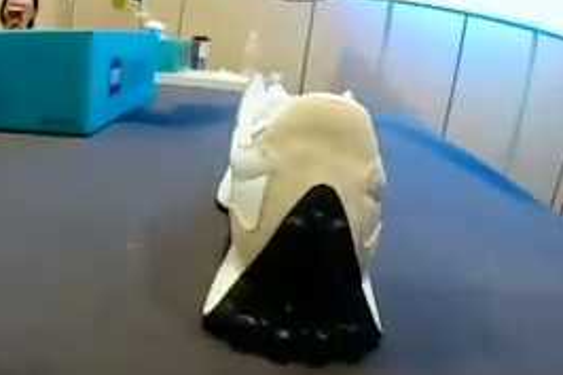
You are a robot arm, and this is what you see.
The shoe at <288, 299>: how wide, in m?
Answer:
Around 0.071 m
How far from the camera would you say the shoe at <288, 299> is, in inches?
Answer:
Around 8.1 in
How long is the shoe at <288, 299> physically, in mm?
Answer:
Around 126 mm
